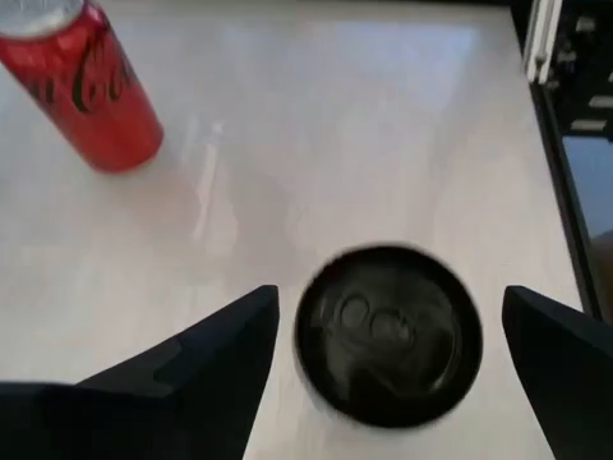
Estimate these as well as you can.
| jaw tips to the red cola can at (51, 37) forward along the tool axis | 5.9 inches. |
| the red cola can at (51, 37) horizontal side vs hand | Left. |
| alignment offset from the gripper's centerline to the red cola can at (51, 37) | Left 6.6 inches, then up 3.1 inches. |
